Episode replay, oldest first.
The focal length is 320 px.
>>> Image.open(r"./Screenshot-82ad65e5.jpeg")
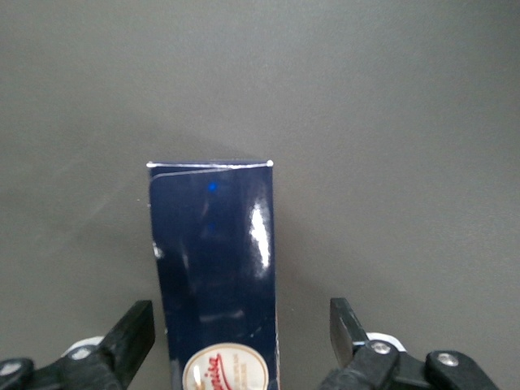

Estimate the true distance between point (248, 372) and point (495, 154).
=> Roughly 23.4 centimetres.
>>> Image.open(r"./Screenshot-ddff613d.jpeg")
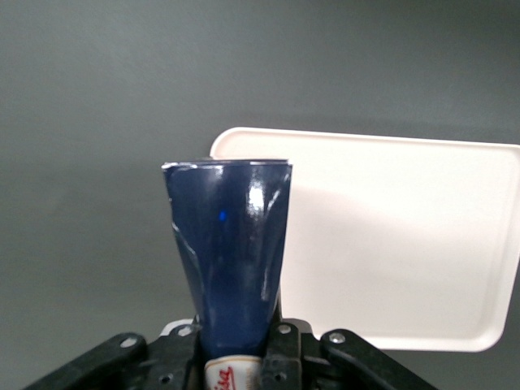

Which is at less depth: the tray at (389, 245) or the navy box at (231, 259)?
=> The navy box.
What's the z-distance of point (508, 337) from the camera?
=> Roughly 40.4 centimetres.
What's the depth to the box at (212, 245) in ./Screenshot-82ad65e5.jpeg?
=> Roughly 11.8 centimetres.
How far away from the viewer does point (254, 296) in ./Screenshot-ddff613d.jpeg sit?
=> Roughly 11.3 centimetres.
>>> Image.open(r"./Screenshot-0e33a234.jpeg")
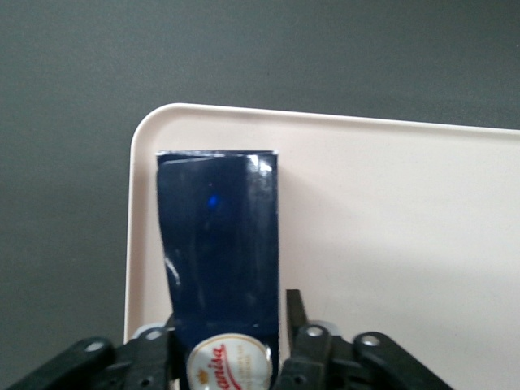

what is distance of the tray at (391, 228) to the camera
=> Roughly 23.0 centimetres.
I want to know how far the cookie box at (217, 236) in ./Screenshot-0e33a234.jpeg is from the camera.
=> Roughly 10.8 centimetres.
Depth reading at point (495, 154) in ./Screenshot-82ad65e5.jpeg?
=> Roughly 23.3 centimetres.
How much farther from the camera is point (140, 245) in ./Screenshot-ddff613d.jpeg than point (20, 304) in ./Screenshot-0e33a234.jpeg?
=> 13.3 centimetres.
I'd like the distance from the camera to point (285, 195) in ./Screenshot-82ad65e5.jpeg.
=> Roughly 23.2 centimetres.
